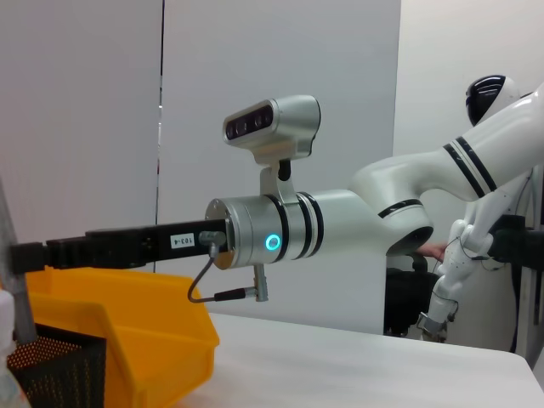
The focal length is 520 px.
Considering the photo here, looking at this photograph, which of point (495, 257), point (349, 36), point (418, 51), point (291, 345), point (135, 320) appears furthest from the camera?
point (418, 51)

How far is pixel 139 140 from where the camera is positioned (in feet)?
2.76

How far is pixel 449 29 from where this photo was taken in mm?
2299

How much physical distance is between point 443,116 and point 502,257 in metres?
0.71

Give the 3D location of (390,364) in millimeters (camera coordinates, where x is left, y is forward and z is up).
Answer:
(-157, 658, -200)

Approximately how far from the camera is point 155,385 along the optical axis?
1.370ft

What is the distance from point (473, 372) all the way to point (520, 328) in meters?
1.76

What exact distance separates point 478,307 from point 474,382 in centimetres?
187.8

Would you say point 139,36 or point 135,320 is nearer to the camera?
point 135,320

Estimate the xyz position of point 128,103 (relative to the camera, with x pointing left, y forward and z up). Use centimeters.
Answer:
(21.3, 80.7, 16.0)

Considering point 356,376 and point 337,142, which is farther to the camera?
point 337,142

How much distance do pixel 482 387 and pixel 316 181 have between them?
376mm

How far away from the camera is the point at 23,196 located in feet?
2.04

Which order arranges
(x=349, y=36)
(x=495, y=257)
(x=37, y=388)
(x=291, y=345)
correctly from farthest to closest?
(x=495, y=257), (x=349, y=36), (x=291, y=345), (x=37, y=388)

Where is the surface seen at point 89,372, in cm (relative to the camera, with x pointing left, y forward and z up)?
(11.5, 34.1, -10.9)

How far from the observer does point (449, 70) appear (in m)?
2.30

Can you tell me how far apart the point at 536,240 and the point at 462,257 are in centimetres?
32.1

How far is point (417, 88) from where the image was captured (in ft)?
7.68

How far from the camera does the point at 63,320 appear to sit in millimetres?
423

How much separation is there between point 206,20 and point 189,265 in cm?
41.0

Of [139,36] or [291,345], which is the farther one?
[139,36]

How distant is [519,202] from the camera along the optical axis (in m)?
2.00

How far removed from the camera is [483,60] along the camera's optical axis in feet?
7.45
